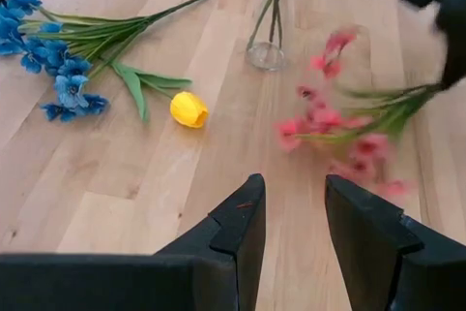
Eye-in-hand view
Input: If we keep only the pixel columns to the left of the blue sprig's center, is the yellow bud's center kept?
A. no B. yes
Output: A.
Input: Which way, right or left in the camera view, would the blue sprig need to slide to close the horizontal gap with the yellow bud?
A. right B. left
Output: A.
Input: If objects in the photo were listed from top to bottom, which of the blue sprig or the yellow bud would come earlier?
A. the blue sprig B. the yellow bud
Output: A.
Input: If you spun the picture half a turn, which of the yellow bud or the blue sprig would sit lower in the frame?
A. the blue sprig B. the yellow bud
Output: A.
